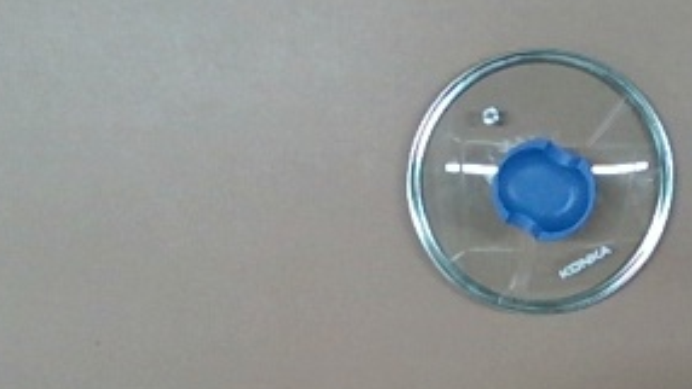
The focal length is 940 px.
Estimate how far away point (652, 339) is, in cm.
63.8
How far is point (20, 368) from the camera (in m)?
0.652
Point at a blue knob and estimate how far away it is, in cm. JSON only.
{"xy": [543, 189], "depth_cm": 56.6}
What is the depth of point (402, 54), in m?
0.606
